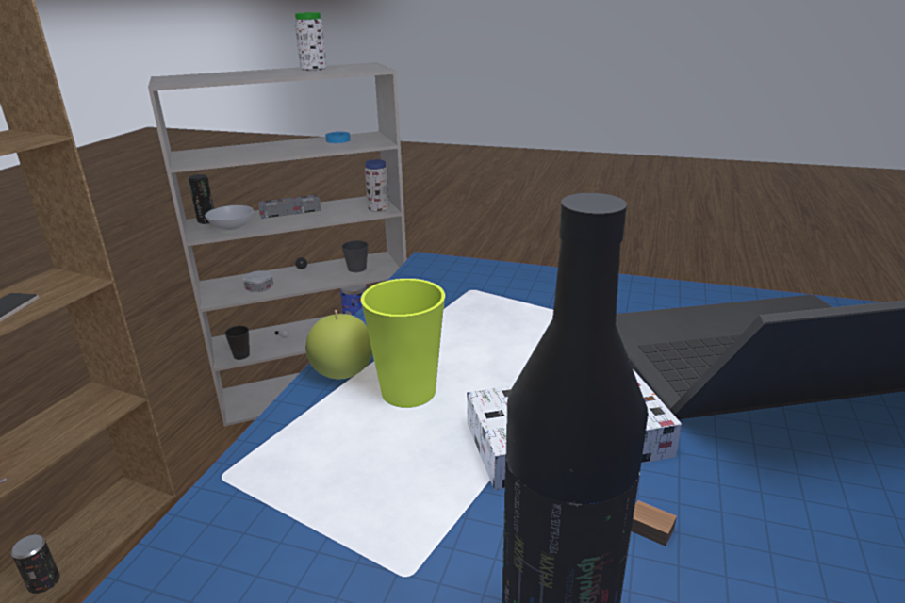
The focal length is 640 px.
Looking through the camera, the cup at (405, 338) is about 61.1 centimeters away.
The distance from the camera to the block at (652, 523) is 49.8 centimeters.
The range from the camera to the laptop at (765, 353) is 52.2 centimeters.
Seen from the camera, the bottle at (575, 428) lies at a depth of 31.8 centimeters.
